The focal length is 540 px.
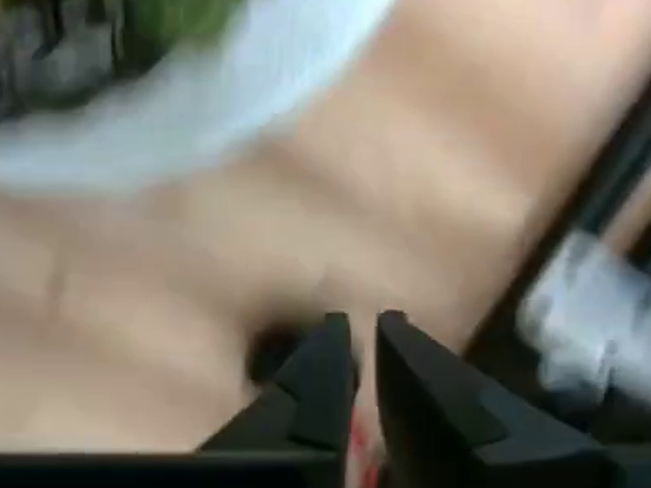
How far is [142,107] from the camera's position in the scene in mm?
247

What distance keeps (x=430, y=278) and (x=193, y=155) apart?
141mm

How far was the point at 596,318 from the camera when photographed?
11.72 inches

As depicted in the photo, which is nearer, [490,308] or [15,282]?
[15,282]

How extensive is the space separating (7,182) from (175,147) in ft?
0.27

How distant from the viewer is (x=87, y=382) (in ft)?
0.91

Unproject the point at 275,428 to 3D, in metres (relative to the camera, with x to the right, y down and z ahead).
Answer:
(-0.006, 0.021, 0.061)

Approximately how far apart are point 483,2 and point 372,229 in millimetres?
125

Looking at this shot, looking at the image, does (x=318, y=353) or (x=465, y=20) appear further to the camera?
(x=465, y=20)

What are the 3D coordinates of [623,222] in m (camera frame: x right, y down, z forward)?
(0.166, -0.012, 0.301)

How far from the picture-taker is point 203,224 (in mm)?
271

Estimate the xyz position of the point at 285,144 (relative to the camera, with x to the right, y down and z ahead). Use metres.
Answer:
(-0.020, -0.050, 0.268)

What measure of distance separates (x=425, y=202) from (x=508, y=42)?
0.09 m

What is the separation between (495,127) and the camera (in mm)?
283

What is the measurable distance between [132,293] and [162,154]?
0.07 m

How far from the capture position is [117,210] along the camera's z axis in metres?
0.26

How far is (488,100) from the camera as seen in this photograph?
0.28 m

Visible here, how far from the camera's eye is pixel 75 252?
0.26 m

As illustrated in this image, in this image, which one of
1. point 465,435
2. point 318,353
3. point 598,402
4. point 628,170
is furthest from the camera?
point 628,170

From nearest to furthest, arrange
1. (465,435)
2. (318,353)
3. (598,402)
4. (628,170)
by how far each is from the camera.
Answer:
(465,435)
(318,353)
(598,402)
(628,170)

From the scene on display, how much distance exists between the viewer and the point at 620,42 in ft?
0.93

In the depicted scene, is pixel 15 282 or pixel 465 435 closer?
pixel 465 435

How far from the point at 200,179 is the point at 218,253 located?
0.04 m
